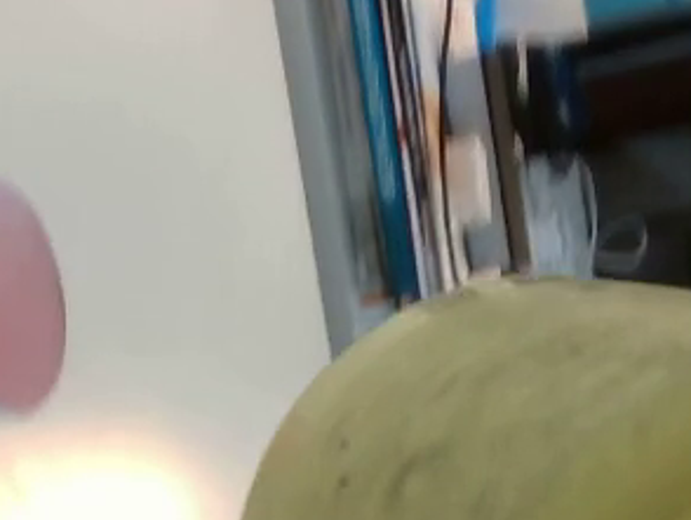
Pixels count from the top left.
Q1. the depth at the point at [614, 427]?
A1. 100 millimeters

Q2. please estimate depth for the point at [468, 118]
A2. 1602 millimeters

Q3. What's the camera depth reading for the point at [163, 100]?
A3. 908 millimeters

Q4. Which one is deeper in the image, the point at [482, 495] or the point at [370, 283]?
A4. The point at [370, 283]

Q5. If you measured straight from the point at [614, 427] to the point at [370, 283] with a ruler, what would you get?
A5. 1246 millimeters

